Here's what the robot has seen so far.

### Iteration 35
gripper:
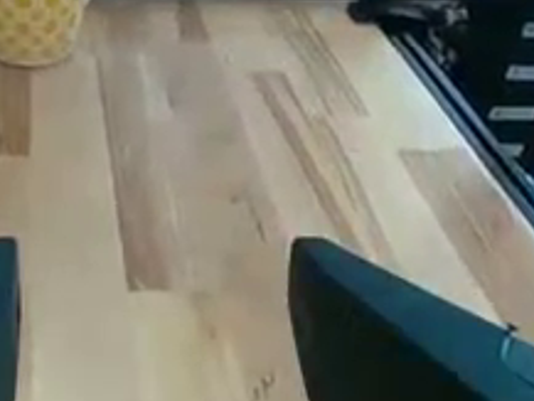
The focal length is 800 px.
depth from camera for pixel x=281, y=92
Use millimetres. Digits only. 551
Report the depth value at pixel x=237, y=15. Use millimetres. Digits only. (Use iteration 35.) 633
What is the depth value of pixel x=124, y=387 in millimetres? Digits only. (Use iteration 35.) 343

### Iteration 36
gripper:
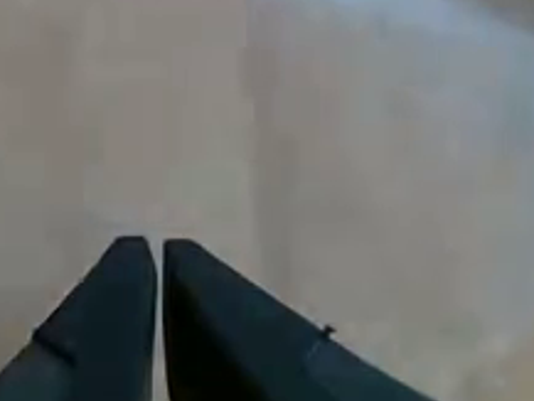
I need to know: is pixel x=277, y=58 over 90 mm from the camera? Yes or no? yes
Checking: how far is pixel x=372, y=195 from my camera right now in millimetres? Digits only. 178
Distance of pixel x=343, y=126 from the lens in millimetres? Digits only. 178

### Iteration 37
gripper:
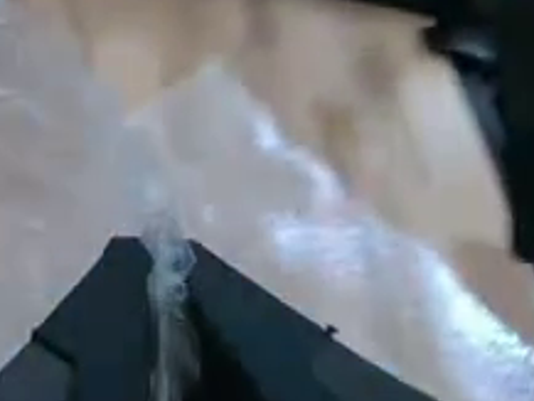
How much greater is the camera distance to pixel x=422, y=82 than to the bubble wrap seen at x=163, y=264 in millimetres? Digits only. 499
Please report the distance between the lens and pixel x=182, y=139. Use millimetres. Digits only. 471
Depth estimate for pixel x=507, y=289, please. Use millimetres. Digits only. 502

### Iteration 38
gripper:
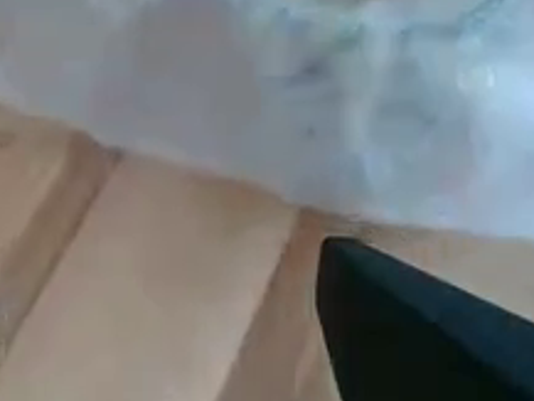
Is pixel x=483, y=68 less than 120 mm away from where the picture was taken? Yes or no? no
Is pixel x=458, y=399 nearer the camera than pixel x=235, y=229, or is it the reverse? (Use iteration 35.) pixel x=458, y=399
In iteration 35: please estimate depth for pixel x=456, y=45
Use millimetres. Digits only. 715

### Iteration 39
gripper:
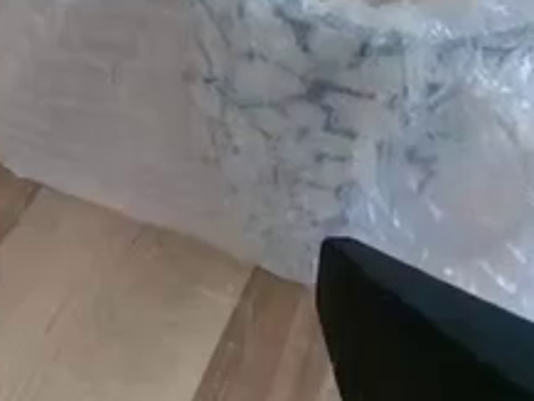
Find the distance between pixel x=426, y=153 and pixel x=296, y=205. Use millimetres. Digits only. 33
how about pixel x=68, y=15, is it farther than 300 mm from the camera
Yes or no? no
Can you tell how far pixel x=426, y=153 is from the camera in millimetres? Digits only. 170
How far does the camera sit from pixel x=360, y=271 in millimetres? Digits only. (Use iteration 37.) 464
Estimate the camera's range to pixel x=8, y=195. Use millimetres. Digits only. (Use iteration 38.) 291
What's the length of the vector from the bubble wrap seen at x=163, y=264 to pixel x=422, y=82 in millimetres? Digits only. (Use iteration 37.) 521
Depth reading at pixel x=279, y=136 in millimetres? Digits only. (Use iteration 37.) 505
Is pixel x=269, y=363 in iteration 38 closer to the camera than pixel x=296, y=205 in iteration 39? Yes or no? no
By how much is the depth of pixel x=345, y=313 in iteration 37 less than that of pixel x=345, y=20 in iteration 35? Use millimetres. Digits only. 209
